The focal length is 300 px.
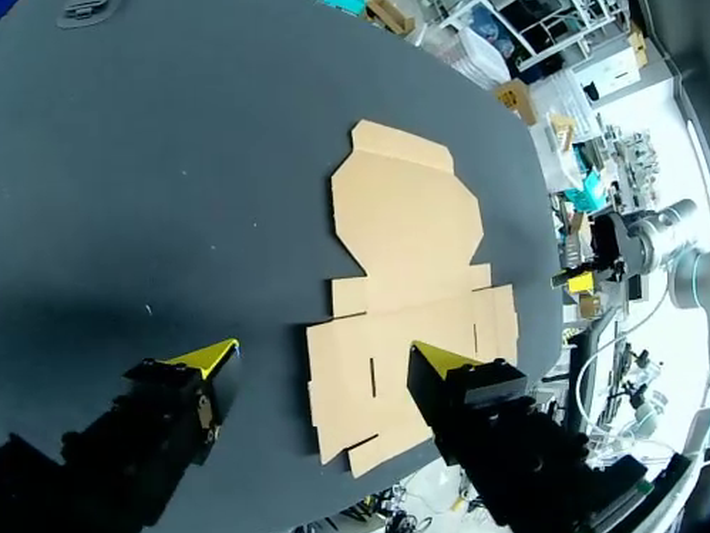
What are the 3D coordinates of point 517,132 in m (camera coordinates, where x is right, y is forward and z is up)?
(0.430, 0.642, 0.331)

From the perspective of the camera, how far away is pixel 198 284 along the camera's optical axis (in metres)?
0.212

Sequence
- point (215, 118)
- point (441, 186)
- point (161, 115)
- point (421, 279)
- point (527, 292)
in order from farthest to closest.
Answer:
point (527, 292), point (441, 186), point (421, 279), point (215, 118), point (161, 115)

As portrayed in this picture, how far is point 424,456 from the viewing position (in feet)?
1.088

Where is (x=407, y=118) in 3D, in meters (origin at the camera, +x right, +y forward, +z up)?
(0.077, 0.379, 0.204)

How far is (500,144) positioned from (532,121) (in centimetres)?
134.0

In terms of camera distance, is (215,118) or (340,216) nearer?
(215,118)

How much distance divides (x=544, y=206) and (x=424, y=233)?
52.1cm

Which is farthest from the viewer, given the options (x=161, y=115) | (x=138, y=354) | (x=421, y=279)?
(x=421, y=279)

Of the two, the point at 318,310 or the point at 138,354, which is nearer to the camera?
the point at 138,354

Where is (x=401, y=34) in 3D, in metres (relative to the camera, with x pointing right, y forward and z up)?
(0.324, 1.408, 1.385)

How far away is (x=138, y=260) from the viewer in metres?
0.186

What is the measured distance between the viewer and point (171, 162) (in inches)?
8.07

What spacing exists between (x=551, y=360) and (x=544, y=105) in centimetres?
163.8

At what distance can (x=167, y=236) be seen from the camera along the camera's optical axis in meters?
0.200

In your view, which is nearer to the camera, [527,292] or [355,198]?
[355,198]

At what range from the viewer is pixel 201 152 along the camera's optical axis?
22.1 cm

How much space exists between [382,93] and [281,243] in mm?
259

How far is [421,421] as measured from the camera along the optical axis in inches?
12.98

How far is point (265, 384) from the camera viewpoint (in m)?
0.233

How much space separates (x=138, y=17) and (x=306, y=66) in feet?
0.714

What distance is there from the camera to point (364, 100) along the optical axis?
33.8cm

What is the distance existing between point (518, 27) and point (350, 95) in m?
3.289
